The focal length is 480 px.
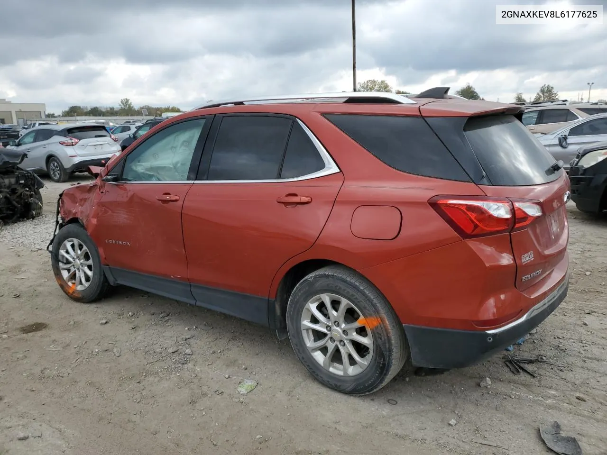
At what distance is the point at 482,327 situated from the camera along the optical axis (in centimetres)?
253

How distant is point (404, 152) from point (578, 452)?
180cm

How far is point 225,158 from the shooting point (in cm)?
350

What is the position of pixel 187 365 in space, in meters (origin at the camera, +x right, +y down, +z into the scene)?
(-0.84, 1.00, 3.51)

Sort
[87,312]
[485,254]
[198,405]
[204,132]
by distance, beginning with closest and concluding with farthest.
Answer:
[485,254]
[198,405]
[204,132]
[87,312]

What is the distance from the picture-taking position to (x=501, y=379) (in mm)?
3176

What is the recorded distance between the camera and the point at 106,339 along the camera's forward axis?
3.97m

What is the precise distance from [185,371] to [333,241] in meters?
1.51

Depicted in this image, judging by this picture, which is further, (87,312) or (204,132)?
(87,312)

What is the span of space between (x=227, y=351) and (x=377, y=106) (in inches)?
82.8

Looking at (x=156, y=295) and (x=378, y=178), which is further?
(x=156, y=295)

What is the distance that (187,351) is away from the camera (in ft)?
12.2

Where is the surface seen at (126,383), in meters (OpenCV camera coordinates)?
(-1.20, 1.06, 3.28)

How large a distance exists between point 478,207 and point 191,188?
81.7 inches

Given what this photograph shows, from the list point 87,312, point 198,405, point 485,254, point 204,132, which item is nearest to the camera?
point 485,254

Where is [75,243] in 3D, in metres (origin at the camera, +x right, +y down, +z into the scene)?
(-2.20, 0.16, 4.68)

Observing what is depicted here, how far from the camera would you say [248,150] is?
339cm

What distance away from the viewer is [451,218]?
98.5 inches

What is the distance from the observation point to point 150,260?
156 inches

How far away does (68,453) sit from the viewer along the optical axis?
262 centimetres

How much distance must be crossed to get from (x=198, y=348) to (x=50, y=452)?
1.30 m

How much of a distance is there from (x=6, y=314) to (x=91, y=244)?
1.03 metres
